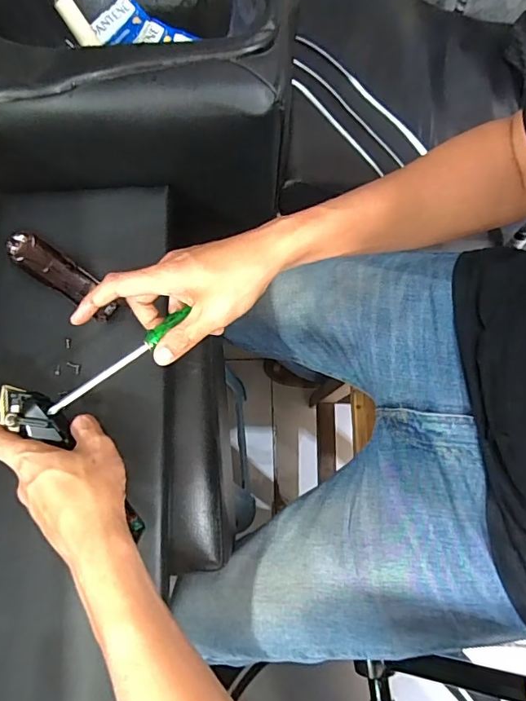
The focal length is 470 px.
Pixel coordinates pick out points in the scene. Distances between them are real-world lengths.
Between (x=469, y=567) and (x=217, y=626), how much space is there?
0.271 meters

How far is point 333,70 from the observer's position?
641mm

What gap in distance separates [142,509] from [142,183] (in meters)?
0.361

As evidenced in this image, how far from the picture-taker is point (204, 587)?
543 millimetres

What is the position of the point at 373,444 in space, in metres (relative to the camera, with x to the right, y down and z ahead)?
(0.123, 0.105, 0.555)

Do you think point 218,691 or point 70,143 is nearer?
point 218,691

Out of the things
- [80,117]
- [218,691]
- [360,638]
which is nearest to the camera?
[218,691]

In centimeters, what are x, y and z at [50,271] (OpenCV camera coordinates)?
(-23.8, -9.0, 49.6)

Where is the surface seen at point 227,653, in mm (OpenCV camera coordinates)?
(-44, 334, 539)

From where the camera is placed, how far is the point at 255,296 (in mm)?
379

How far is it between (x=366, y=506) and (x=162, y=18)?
0.742 meters

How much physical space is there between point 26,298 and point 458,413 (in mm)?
466

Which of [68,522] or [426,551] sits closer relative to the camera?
[68,522]

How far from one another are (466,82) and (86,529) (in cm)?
82.5

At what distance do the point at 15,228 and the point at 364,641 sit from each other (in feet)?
1.873

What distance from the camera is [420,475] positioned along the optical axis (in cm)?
50.0

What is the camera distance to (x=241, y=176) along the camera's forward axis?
537mm

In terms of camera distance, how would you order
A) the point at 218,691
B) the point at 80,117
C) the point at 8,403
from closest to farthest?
the point at 218,691 < the point at 8,403 < the point at 80,117

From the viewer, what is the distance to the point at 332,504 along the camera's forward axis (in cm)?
54.3

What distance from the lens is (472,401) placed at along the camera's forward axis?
18.92 inches

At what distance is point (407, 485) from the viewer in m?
0.502

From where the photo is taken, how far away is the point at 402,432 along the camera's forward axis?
0.522 meters

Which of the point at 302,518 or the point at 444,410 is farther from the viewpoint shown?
the point at 302,518
